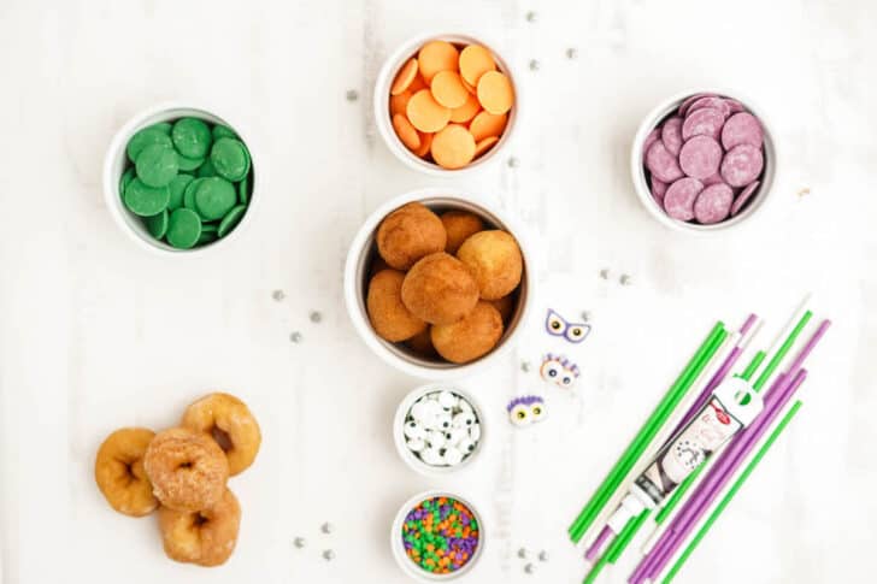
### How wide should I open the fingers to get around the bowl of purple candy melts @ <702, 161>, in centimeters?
8.2 centimeters

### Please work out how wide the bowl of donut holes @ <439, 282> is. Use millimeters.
102 millimeters

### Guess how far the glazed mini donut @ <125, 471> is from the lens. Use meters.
0.818 meters

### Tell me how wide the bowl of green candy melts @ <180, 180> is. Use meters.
0.087 meters

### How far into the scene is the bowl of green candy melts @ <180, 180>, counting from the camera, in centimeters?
79.3 centimeters

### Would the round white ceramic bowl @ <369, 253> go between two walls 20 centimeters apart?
yep

